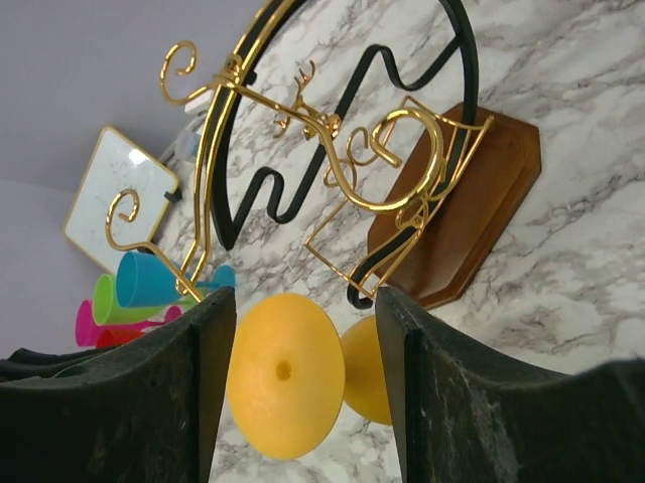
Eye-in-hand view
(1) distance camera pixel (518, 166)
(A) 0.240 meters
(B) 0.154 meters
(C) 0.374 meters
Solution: (C) 0.374 meters
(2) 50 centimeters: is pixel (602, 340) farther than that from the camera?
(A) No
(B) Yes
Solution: (A) No
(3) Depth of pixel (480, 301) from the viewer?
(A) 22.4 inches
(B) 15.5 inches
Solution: (B) 15.5 inches
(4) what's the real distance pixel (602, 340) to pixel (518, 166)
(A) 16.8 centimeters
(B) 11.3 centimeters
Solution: (A) 16.8 centimeters
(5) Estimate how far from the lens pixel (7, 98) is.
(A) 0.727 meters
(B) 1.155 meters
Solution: (A) 0.727 meters
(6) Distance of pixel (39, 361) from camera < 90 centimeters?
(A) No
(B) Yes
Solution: (B) Yes
